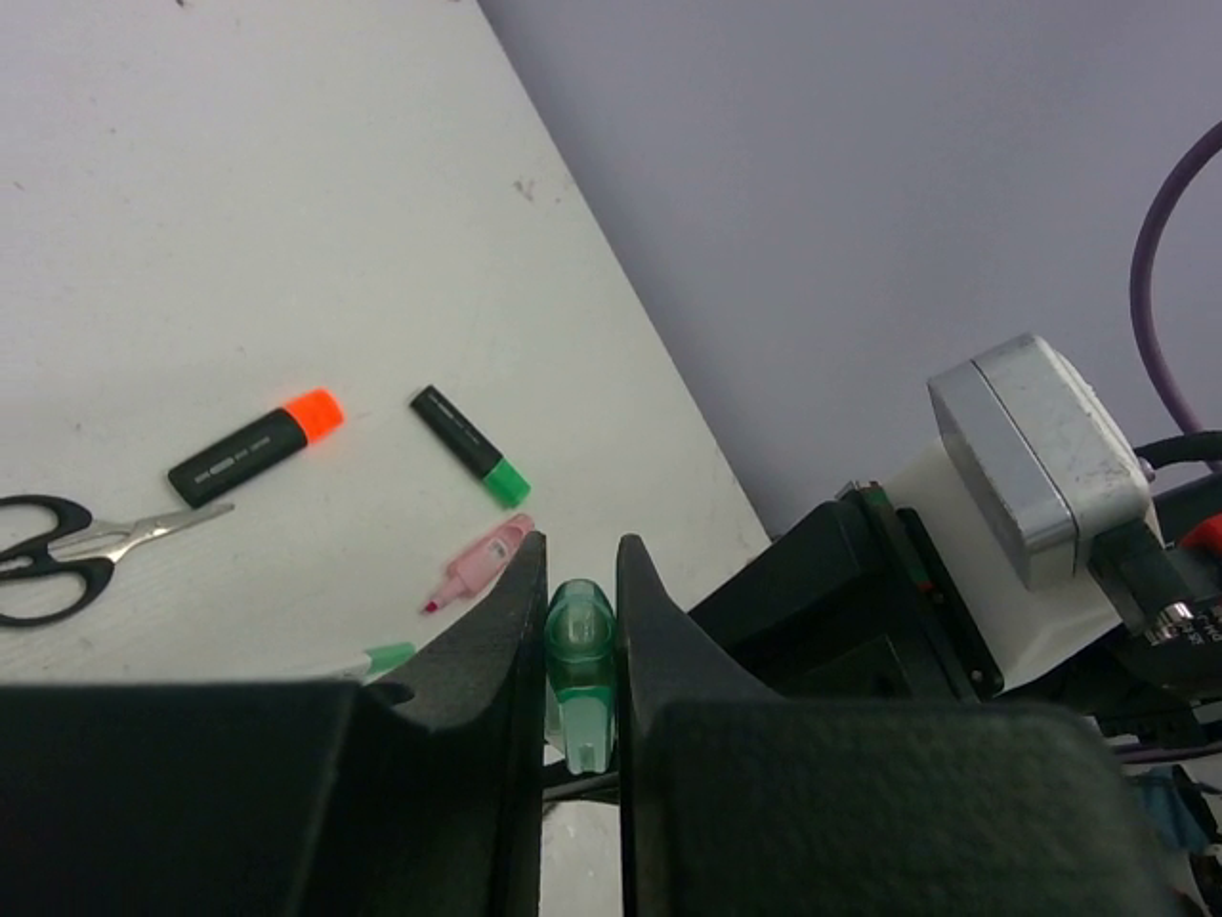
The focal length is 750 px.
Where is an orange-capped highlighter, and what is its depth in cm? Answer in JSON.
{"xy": [222, 467], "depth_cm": 39.0}
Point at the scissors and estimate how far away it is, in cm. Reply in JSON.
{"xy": [83, 549], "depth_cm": 33.9}
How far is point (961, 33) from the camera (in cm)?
62.7
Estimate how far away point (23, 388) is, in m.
0.348
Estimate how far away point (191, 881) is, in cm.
3.0
